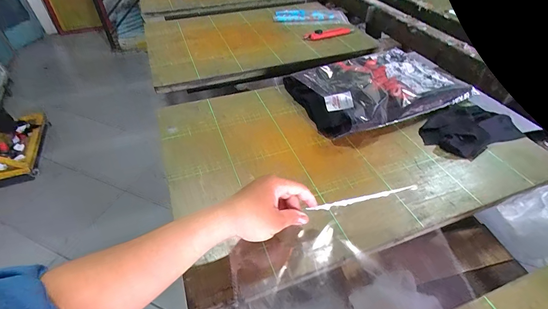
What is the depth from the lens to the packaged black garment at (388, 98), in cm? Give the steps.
Opposite edges: (314, 123), (470, 85)
Actual span across the line of sight ~ 34.2 cm
Apparent span = sqrt((470 - 314)**2 + (123 - 85)**2) = 161 px
Focal length ~ 290 px
Distance = focal length * actual span / apparent span = 290 * 34.2 / 161 = 61.6 cm
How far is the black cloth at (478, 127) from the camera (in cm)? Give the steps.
Opposite edges: (419, 129), (525, 136)
Actual span across the line of sight ~ 19.5 cm
Apparent span = sqrt((525 - 419)**2 + (136 - 129)**2) = 106 px
Distance = focal length * actual span / apparent span = 290 * 19.5 / 106 = 53.3 cm
